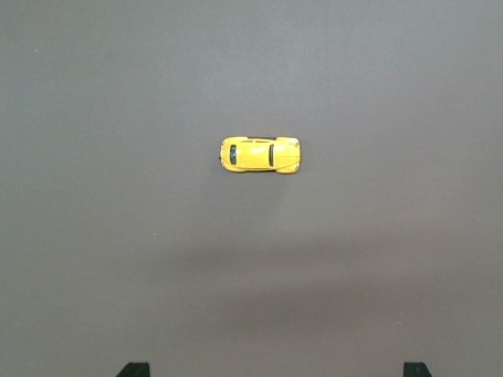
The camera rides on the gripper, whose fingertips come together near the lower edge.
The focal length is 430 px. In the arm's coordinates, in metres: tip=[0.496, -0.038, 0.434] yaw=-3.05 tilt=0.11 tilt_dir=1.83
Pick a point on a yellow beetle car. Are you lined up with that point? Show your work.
Yellow beetle car: at (243, 153)
Spot straight below the gripper: (291, 190)
Error right in the image: about -0.059 m
Error up in the image: about 0.055 m
Image right, in the arm's axes = (cos(yaw), sin(yaw)) = (cos(-3.05), sin(-3.05)) = (-0.996, -0.091)
Image up, in the arm's axes = (-sin(yaw), cos(yaw)) = (0.091, -0.996)
Move = error right * image right + error up * image up = -0.059 * (-0.996, -0.091) + 0.055 * (0.091, -0.996) = (0.064, -0.049) m
Goal = tip + move = (0.496, -0.038) + (0.064, -0.049) = (0.560, -0.087) m
Distance to move = sqrt(0.064^2 + (-0.049)^2) = 0.081 m
Lined up (within 0.02 m)? 0.081 >= 0.02, so no
